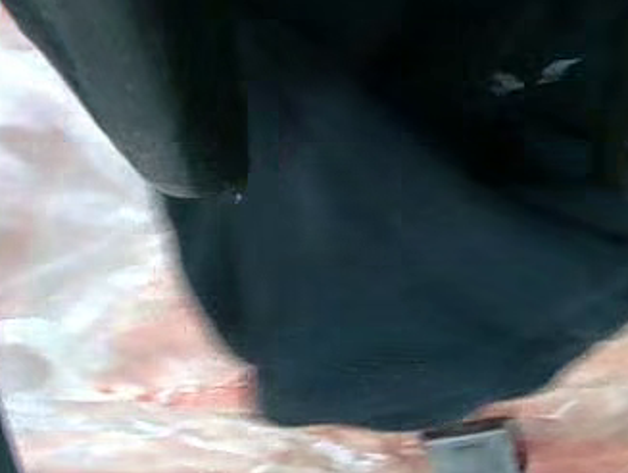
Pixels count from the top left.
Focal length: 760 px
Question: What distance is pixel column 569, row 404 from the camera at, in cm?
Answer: 42.8 centimeters.

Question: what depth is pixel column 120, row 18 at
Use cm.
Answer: 6.6 centimeters.

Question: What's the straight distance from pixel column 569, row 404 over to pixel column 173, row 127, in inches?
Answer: 15.7 inches.

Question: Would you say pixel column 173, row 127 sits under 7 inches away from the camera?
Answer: Yes.

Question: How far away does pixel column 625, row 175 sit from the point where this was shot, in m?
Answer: 0.093 meters.

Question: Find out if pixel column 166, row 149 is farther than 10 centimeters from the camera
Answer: No.

